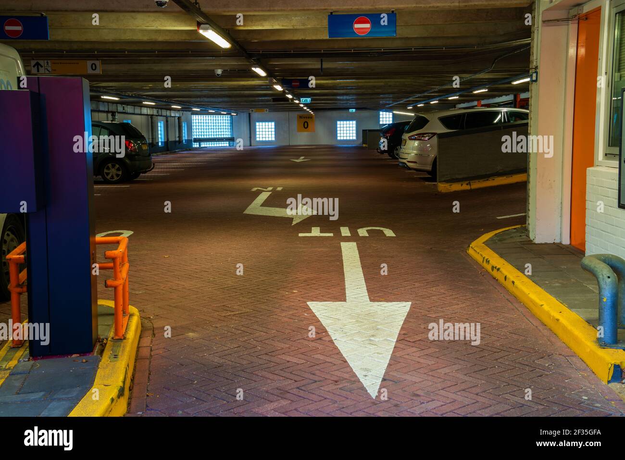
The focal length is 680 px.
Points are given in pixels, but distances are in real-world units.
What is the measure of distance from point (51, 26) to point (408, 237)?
9.32m

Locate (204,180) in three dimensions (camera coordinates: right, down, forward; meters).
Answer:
(-3.73, -1.69, 23.56)

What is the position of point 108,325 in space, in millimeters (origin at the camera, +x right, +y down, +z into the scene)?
(-1811, 849, 6055)

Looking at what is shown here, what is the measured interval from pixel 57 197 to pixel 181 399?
1782 millimetres

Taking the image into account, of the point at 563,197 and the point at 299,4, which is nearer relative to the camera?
the point at 563,197

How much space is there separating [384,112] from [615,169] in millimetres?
62870

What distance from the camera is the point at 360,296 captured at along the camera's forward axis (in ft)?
24.9

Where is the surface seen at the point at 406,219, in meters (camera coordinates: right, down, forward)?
(1.88, -0.20, 13.62)

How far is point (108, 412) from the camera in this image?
427cm

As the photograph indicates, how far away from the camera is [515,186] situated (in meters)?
17.9

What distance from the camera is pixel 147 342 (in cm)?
601

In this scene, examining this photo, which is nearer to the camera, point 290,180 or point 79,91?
point 79,91

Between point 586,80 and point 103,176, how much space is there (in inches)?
676

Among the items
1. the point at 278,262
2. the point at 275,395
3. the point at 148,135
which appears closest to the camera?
the point at 275,395

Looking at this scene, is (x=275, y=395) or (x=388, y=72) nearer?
(x=275, y=395)

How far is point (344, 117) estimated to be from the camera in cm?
6906

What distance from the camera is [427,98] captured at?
1725 inches

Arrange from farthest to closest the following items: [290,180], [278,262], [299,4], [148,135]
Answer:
1. [148,135]
2. [290,180]
3. [299,4]
4. [278,262]

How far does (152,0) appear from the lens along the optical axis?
13172 mm

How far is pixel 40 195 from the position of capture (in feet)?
16.3

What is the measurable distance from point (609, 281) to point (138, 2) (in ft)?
35.6

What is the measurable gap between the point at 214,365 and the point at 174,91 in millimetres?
31160

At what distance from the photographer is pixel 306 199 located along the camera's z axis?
17.3 metres
